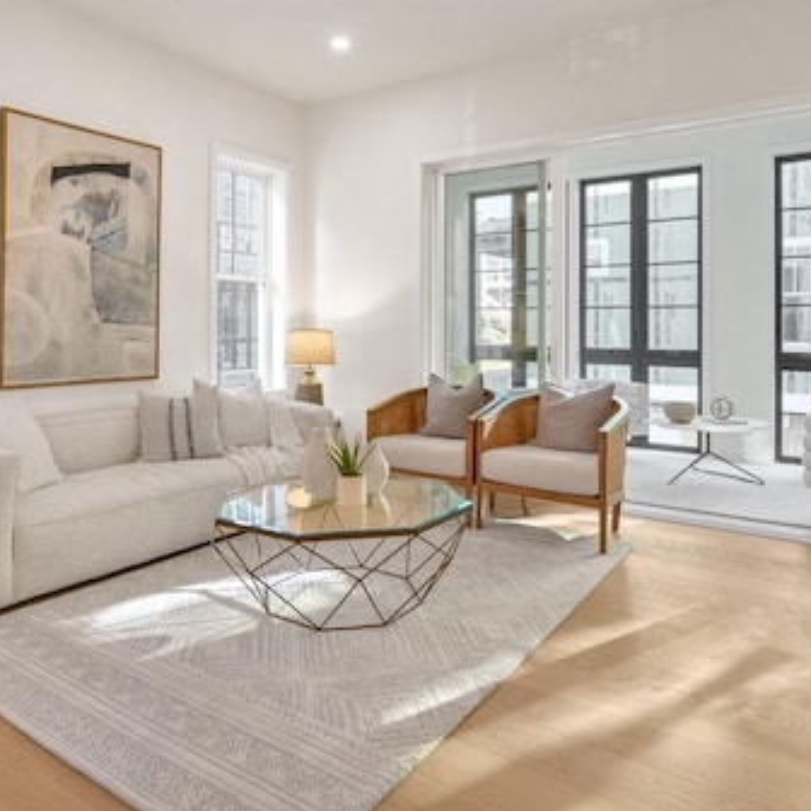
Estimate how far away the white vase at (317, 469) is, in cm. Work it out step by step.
Opposite edges: (311, 427), (327, 502)
Real size ~ 32.2 cm
Size in the image = sqrt((327 - 311)**2 + (502 - 427)**2) = 77 px
Focal length ~ 730 px
Depth = focal length * real size / size in the image = 730 * 32.2 / 77 = 305.3 cm
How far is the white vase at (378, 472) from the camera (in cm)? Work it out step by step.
Opposite edges: (378, 443), (371, 495)
Real size ~ 22.5 cm
Size in the image = sqrt((378 - 371)**2 + (495 - 443)**2) = 52 px
Depth = focal length * real size / size in the image = 730 * 22.5 / 52 = 315.9 cm
